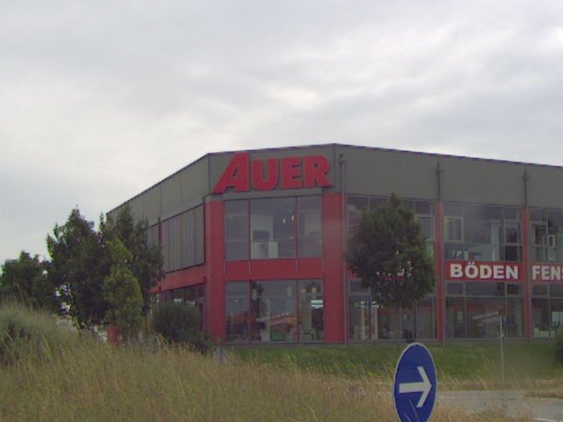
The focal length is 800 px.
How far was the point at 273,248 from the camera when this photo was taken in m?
47.0

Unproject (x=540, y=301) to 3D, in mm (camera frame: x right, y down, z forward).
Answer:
(17718, 5997, 55729)

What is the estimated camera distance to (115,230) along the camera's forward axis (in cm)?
4078

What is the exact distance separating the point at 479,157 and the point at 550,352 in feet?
42.9

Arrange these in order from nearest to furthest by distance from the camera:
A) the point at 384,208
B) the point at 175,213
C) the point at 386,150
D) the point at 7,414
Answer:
the point at 7,414 < the point at 384,208 < the point at 386,150 < the point at 175,213

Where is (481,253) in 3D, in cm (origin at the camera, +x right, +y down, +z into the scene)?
(1215, 254, 4956)

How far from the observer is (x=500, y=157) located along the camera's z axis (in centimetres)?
5095

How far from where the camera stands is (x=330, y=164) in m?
45.4

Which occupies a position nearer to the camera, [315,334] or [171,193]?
[315,334]

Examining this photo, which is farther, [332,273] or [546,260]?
[546,260]

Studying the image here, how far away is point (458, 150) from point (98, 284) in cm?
2329

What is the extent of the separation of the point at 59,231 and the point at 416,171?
21.9 meters

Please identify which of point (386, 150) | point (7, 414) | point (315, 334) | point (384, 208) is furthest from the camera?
point (386, 150)

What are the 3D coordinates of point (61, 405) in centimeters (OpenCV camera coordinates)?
(-201, 169, 708)

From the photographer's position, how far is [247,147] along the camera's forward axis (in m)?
46.5

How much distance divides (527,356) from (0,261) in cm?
3757

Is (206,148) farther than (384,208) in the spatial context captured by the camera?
Yes

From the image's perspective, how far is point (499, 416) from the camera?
11.3 metres

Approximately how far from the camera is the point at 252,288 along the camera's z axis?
4642cm

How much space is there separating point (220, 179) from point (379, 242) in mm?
12043

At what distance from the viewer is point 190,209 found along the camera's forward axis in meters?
48.5

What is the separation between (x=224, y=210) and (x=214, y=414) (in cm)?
3910

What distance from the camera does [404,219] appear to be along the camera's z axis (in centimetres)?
3885
